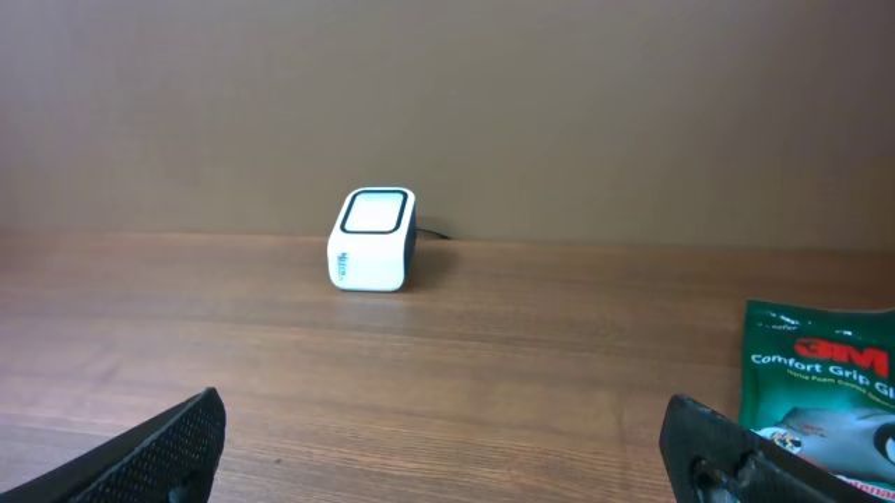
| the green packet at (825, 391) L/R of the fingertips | Right |
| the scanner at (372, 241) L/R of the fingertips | Left |
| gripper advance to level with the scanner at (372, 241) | 39 cm |
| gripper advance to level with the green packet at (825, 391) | 18 cm |
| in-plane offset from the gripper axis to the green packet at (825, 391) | 28 cm to the right and 16 cm down |
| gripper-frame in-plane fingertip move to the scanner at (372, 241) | 8 cm to the left and 13 cm down |
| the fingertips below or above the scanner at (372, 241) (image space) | Below |
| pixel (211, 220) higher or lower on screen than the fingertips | Higher |
